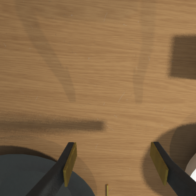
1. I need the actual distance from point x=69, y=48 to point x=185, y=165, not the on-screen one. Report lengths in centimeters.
23.7 centimeters
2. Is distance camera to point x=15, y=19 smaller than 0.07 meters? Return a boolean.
False
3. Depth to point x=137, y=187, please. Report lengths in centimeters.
21.5 centimeters
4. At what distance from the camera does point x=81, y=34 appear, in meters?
0.151 meters
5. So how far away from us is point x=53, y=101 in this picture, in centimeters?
18.0 centimeters
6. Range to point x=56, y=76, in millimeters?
169 millimeters
